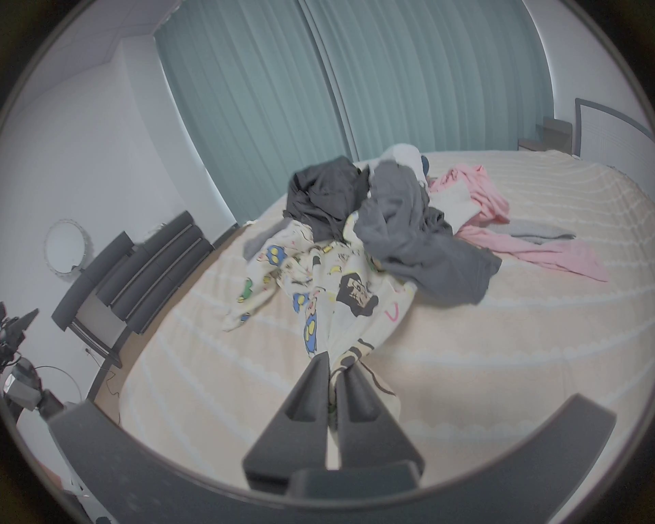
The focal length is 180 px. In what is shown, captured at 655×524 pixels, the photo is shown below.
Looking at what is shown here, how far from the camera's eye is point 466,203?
254 mm

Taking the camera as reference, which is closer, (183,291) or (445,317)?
(445,317)

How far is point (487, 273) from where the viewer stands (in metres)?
0.158

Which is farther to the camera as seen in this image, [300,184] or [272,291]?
[300,184]

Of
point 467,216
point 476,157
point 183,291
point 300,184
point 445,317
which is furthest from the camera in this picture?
point 183,291

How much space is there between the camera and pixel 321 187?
0.326m

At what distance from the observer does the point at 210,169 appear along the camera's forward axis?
1607 millimetres

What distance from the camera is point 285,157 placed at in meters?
1.387

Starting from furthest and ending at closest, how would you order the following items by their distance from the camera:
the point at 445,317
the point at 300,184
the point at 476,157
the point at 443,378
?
the point at 476,157 > the point at 300,184 > the point at 445,317 > the point at 443,378

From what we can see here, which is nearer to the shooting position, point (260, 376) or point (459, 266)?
point (459, 266)

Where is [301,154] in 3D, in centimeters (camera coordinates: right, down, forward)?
(-21.4, -90.5, 133.3)

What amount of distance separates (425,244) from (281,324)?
8.80 inches

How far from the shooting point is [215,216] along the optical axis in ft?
5.913

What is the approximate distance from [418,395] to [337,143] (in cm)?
149.0

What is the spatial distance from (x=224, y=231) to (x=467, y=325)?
229.3 cm

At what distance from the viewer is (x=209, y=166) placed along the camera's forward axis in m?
1.586

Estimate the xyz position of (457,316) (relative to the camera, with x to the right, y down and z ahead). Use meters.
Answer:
(0.163, 0.068, 0.184)

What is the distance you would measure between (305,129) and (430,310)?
1.500 m

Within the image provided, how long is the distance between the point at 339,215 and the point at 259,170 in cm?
163.1

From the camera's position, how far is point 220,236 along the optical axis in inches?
73.60

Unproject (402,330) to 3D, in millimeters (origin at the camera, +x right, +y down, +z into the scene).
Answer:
(91, 83, 198)

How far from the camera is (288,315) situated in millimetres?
269

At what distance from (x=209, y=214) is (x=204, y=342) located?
1950mm
